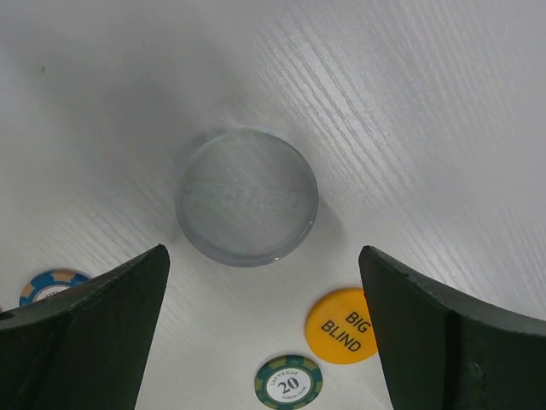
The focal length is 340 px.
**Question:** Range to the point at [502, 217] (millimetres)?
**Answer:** 170

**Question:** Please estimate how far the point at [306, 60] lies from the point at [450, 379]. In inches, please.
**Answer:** 4.7

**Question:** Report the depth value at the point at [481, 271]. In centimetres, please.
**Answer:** 18.0

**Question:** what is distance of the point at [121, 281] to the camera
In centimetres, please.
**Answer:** 10.0

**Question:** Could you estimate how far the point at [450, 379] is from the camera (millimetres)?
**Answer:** 76

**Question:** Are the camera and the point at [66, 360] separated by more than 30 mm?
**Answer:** yes

